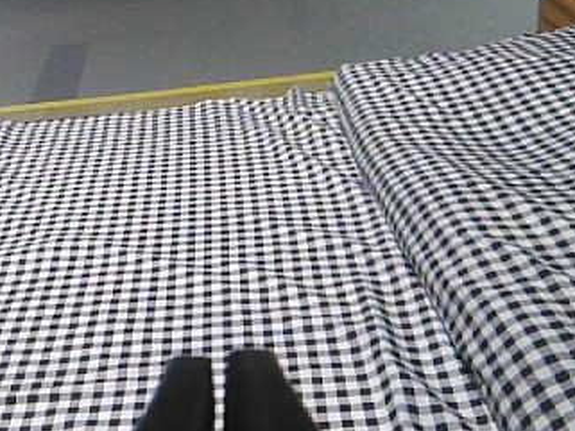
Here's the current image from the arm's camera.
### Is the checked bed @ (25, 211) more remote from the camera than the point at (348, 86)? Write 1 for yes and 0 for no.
0

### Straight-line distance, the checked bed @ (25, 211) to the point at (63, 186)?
0.080m

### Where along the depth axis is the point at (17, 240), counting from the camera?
1.109m

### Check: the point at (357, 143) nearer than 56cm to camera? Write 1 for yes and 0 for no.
0

